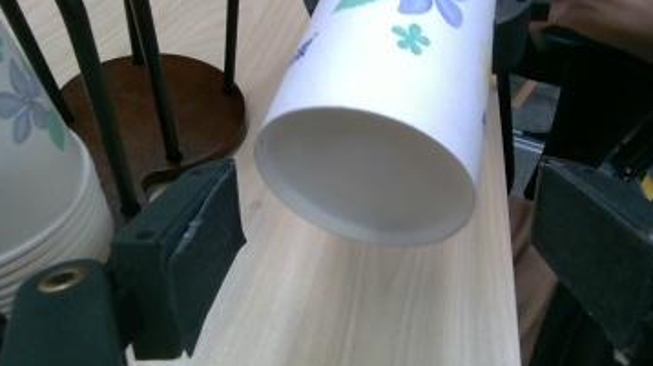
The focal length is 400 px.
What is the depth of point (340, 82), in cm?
8.1
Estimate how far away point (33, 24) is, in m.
0.284
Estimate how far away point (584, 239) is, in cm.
7.2
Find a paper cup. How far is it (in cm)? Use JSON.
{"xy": [369, 144], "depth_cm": 8.4}
